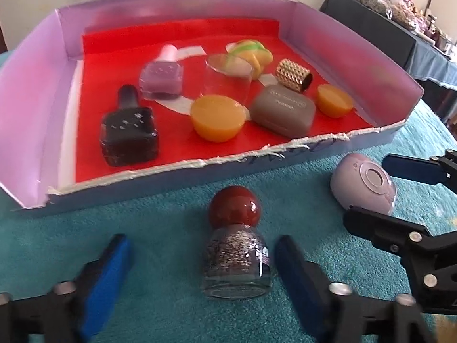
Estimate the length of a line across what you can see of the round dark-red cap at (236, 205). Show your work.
Physical span ≈ 2.7 cm
Opposite edges: (208, 208), (260, 204)
Span in pixels = √((260 − 208)² + (208 − 204)²) = 52 px
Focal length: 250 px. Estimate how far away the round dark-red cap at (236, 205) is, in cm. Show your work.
Depth = focal length × physical span ÷ span in pixels = 250 × 2.7 ÷ 52 = 13.0 cm
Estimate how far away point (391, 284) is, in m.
0.108
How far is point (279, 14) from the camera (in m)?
0.268
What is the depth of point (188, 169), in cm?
10.5
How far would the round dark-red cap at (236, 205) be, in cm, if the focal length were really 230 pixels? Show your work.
Depth = focal length × physical span ÷ span in pixels = 230 × 2.7 ÷ 52 = 11.9 cm
